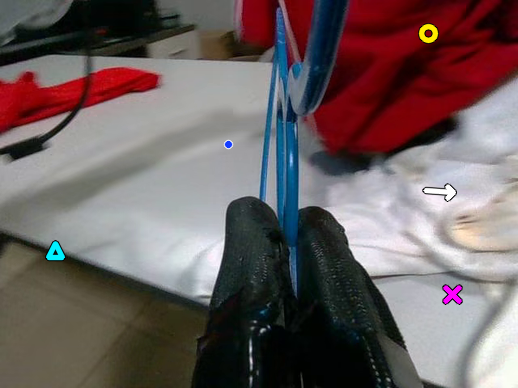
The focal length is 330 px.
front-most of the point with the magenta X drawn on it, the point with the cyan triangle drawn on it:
The point with the magenta X drawn on it
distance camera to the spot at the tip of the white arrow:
25.8 centimeters
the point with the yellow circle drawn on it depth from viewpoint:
23.0 centimeters
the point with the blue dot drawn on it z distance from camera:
42.3 centimeters
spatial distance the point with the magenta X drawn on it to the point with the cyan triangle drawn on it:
30.2 centimeters
